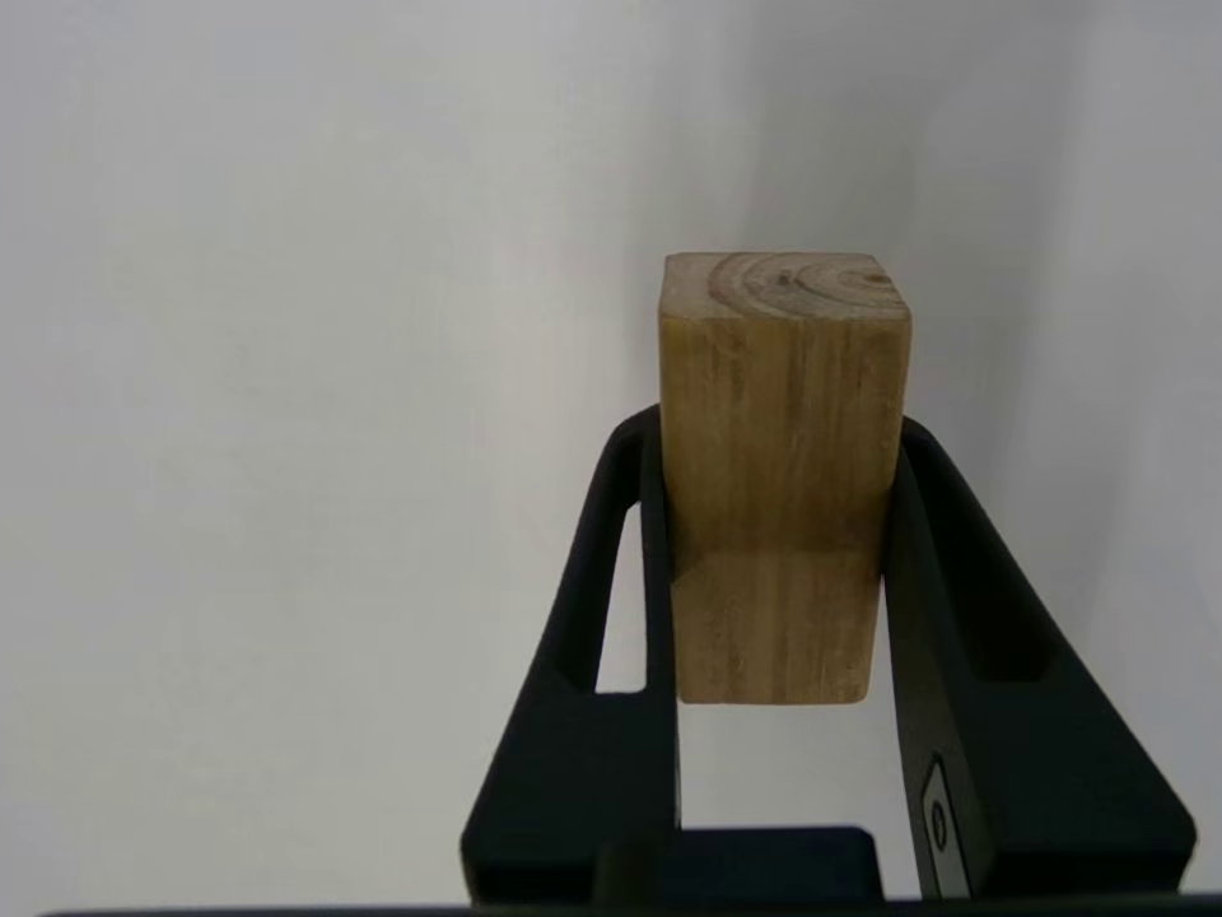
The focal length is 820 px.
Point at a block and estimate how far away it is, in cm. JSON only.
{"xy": [780, 381], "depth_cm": 10.1}
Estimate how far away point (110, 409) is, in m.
0.19
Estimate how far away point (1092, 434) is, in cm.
18.4
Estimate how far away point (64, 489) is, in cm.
20.1
